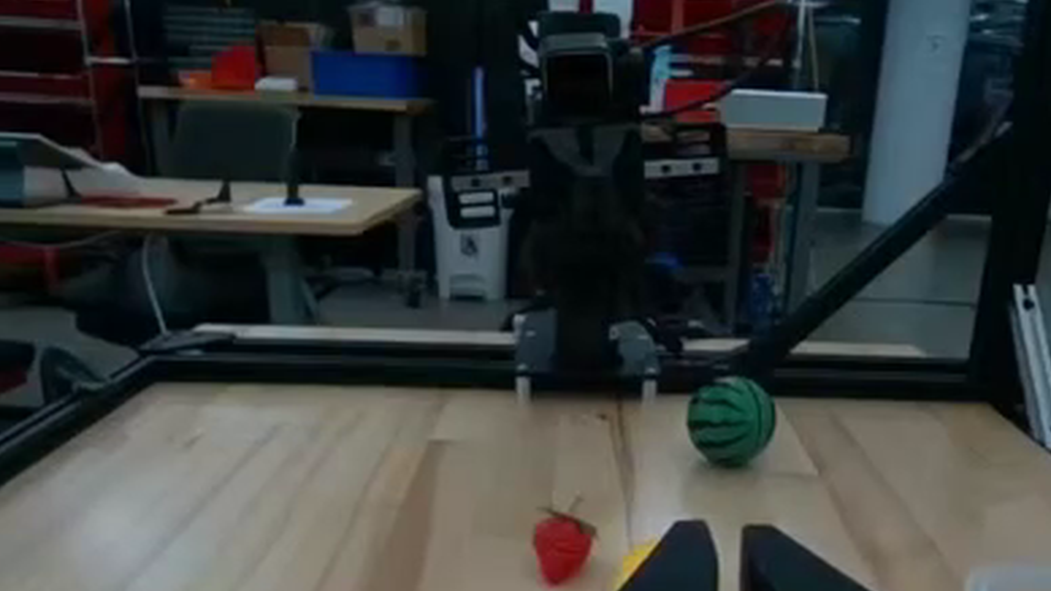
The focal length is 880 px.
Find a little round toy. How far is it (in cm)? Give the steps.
Position in the image: (732, 413)
Edges: (732, 378), (732, 467)
Size in the image = 467 − 378 = 89 px
Real size ≈ 6.2 cm
Distance = focal length × real size ÷ size in the image = 880 × 6.2 ÷ 89 = 61.3 cm
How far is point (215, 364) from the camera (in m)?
0.739
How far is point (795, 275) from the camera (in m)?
3.017
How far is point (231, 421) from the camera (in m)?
0.653
